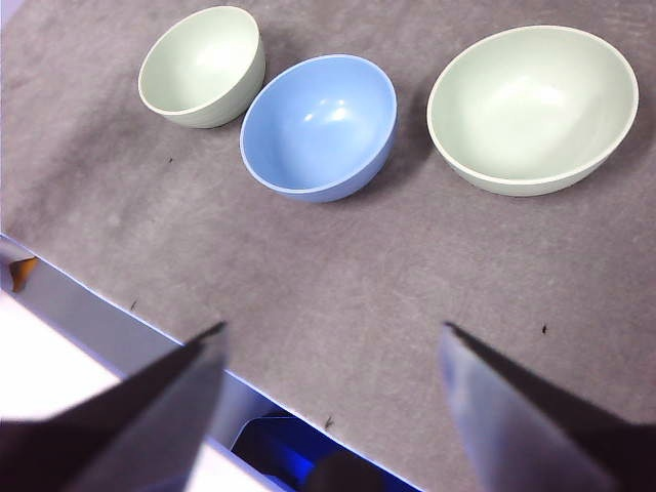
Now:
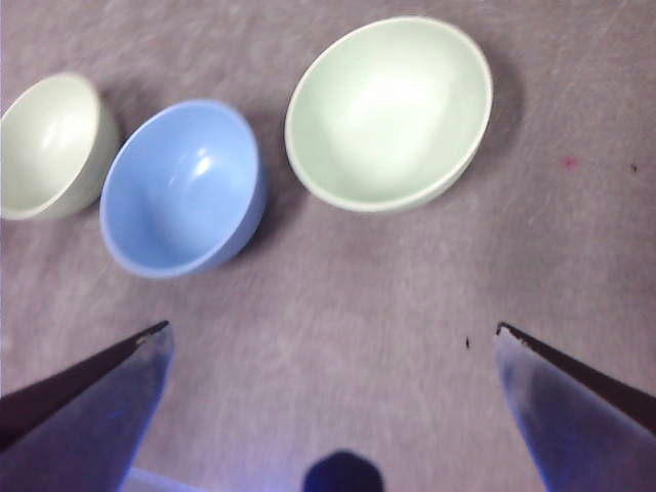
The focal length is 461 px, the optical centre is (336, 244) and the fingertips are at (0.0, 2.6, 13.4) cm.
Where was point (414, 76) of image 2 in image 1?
[557, 84]
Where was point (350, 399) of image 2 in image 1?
[418, 345]
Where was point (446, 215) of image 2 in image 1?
[553, 214]
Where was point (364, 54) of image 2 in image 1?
[517, 52]
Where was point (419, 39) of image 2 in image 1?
[575, 51]
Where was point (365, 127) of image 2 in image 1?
[495, 117]
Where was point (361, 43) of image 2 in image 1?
[516, 42]
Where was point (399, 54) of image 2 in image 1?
[550, 60]
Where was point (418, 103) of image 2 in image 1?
[554, 108]
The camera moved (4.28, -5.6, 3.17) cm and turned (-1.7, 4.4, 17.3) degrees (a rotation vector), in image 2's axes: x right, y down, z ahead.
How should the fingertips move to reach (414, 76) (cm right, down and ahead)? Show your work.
In image 1: (557, 84)
Lens distortion: small
Corrected for the turn = (557, 84) rotated by (1.7, -4.4, -17.3) degrees = (460, 21)
Shift in y = 21 - 76 = -55 px
Pixels from centre = 21 - 244 = -223 px
Depth = (focal length × move down - pixels from centre × move ahead) / shift = (461 × (-5.6) - (-223) × 3.17) / (-55) = (-2581.6 - (-706.91)) / (-55) = -1874.69 / (-55) = 34.1 cm
Right of the camera = (x - centre x) × depth / focal length = (414 - 336) × 34.1 / 461 = 5.8 cm
Down from the camera = (y - centre y) × depth / focal length = (76 - 244) × 34.1 / 461 = -12.4 cm
Offset = (right, down, depth) - fingertips = (5.8, -12.4, 34.1) - (0.0, 2.6, 13.4) = (5.8, -15.0, 20.7) cm
Would the fingertips close on that exact spot? no
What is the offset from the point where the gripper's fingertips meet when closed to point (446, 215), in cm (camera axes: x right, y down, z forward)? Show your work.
In image 1: (553, 214)
Lens distortion: small
Corrected for the turn = (553, 214) rotated by (1.7, -4.4, -17.3) degrees = (493, 145)
Shift in y = 145 - 215 = -70 px
Pixels from centre = 145 - 244 = -99 px
Depth = (focal length × move down - pixels from centre × move ahead) / shift = (461 × (-5.6) - (-99) × 3.17) / (-70) = (-2581.6 - (-313.83)) / (-70) = -2267.77 / (-70) = 32.4 cm
Right of the camera = (x - centre x) × depth / focal length = (446 - 336) × 32.4 / 461 = 7.7 cm
Down from the camera = (y - centre y) × depth / focal length = (215 - 244) × 32.4 / 461 = -2.0 cm
Offset = (right, down, depth) - fingertips = (7.7, -2.0, 32.4) - (0.0, 2.6, 13.4) = (7.7, -4.6, 19.0) cm
Would the fingertips close on that exact spot? no
